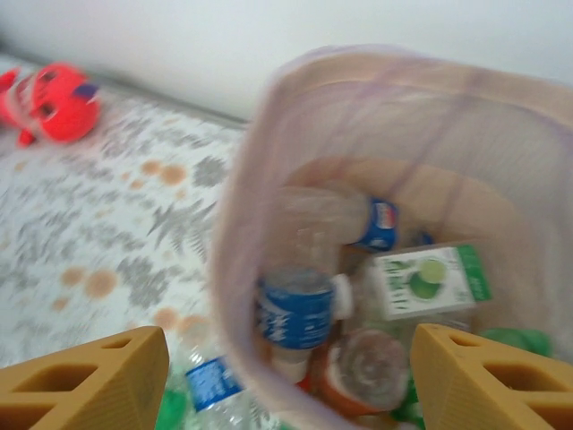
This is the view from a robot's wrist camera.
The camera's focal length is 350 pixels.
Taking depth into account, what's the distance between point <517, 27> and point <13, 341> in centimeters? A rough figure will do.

Somewhere around 69 centimeters.

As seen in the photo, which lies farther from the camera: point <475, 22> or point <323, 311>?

point <475, 22>

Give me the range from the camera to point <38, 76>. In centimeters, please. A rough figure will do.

That's 54 centimeters.

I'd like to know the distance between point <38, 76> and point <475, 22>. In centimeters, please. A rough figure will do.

It comes to 61 centimeters.

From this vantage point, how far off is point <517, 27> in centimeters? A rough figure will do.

37 centimeters from the camera.

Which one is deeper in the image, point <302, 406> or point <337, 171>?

Looks like point <337, 171>.

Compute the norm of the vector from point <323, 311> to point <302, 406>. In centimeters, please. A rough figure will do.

~14 centimeters

